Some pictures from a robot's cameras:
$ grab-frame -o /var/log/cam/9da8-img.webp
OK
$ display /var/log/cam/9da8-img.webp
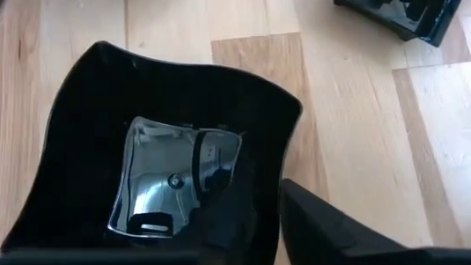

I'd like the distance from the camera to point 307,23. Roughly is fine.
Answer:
0.15 m
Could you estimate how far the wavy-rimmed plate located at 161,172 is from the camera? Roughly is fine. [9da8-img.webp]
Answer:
0.13 m
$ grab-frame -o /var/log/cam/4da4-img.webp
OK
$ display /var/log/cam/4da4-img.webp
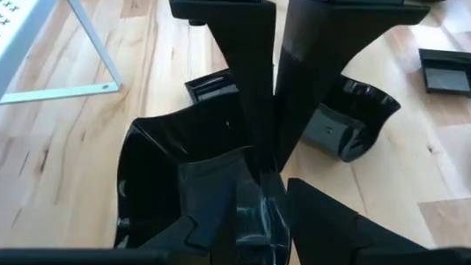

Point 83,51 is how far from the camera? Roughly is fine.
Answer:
0.40 m
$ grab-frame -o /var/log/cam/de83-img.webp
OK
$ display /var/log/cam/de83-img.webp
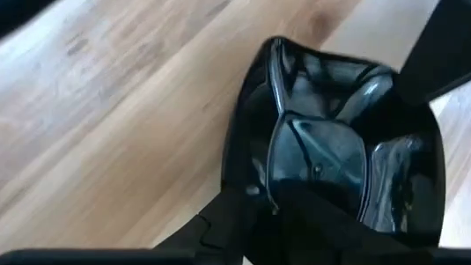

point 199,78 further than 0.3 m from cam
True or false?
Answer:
false
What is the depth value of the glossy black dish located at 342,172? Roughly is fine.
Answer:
0.10 m
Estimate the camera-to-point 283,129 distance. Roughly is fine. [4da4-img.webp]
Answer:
0.11 m
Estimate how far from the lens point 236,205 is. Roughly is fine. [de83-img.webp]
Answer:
0.08 m
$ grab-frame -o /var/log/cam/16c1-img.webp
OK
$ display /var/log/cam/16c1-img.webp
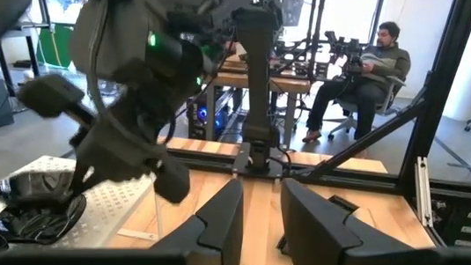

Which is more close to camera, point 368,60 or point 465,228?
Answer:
point 465,228
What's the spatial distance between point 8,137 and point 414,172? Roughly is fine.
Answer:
3.30 m
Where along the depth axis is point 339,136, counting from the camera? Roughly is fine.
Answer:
3.08 m
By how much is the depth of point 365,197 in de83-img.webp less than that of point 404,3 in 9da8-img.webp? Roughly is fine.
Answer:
0.04 m
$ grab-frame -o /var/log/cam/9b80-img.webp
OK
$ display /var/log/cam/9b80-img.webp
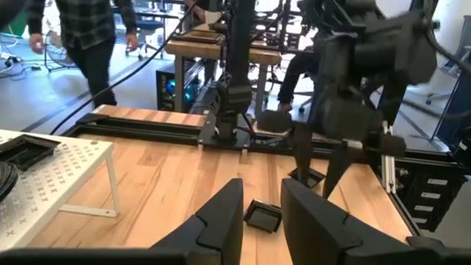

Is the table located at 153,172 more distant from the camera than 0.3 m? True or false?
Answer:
true
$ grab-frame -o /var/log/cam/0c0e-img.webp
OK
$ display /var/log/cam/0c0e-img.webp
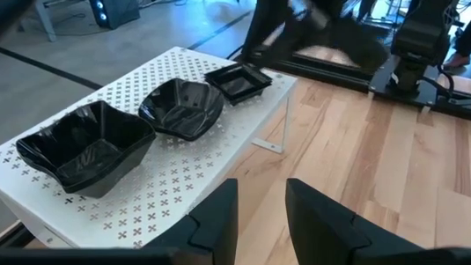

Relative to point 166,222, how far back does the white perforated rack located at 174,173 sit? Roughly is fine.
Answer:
0.04 m
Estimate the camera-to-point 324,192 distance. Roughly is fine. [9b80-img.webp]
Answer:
0.39 m
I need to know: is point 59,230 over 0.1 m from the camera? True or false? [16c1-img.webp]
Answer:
true
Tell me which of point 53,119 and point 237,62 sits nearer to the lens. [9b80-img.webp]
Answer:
point 237,62
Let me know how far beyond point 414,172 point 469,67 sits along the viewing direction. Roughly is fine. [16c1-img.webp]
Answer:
2.94 m
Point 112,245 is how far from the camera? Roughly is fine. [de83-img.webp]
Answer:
0.10 m
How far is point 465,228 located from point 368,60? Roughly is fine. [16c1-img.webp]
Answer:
2.55 m
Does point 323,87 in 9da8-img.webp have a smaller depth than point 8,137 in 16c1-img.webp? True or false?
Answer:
true
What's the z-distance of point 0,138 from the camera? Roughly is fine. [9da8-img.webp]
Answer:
0.14 m
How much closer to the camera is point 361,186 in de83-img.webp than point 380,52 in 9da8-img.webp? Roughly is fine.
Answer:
0.05 m
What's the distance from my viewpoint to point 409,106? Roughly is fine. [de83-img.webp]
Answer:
0.11 m
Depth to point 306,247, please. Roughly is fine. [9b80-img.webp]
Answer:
0.08 m
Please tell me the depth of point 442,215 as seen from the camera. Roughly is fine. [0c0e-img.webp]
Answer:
0.38 m
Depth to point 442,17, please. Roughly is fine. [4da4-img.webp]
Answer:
0.38 m
